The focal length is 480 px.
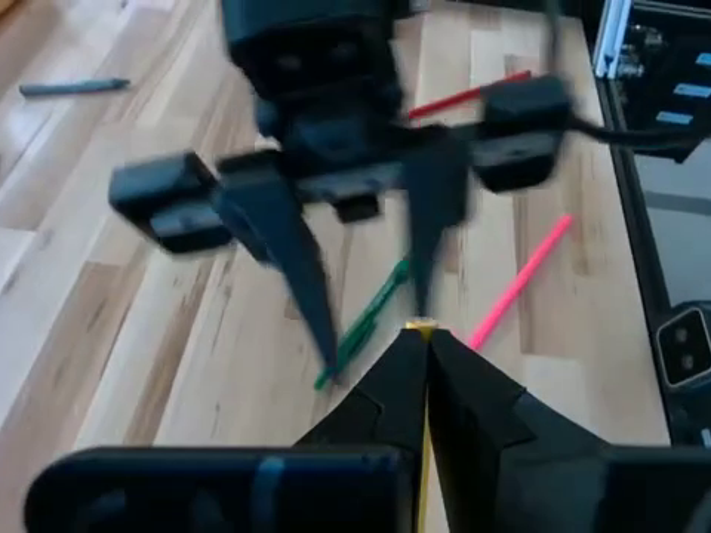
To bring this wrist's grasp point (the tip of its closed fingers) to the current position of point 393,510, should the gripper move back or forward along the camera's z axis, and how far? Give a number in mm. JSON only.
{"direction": "back", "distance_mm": 73}

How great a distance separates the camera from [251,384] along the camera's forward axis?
0.999ft

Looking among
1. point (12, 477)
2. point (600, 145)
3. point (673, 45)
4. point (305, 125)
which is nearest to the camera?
point (305, 125)

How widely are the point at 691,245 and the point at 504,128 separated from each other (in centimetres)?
145.8

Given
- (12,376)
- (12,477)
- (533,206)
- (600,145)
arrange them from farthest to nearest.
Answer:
(600,145)
(533,206)
(12,376)
(12,477)

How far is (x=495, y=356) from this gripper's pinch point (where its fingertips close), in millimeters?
225

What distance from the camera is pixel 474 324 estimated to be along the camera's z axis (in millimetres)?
327

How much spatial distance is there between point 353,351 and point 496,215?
0.16 meters

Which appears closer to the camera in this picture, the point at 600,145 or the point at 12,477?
the point at 12,477

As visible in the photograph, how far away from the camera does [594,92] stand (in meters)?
0.46

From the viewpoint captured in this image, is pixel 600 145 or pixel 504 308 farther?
pixel 600 145

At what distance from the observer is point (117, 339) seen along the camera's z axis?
1.044ft

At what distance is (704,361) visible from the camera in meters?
0.27

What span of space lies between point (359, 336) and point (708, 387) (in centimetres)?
21.5

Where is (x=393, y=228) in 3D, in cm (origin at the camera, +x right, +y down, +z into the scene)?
(3.0, -2.9, 36.9)

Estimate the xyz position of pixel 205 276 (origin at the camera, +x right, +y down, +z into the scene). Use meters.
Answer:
(-0.105, 0.007, 0.344)

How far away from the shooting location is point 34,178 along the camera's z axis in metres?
0.39

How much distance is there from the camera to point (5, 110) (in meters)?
0.42

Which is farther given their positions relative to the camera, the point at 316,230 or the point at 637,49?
the point at 637,49

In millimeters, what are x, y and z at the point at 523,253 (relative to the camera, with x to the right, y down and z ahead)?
(129, -10, 359)

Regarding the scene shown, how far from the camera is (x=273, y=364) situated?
31.2cm

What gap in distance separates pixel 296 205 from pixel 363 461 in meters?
0.16

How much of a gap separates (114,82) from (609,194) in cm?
44.5

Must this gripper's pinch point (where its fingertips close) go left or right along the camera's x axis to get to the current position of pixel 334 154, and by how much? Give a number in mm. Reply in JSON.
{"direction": "left", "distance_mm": 26}

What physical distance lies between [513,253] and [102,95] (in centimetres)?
37.8

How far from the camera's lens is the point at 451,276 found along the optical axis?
34.7cm

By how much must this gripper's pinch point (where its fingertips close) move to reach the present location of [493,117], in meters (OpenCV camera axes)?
(0.035, -0.077, 0.072)
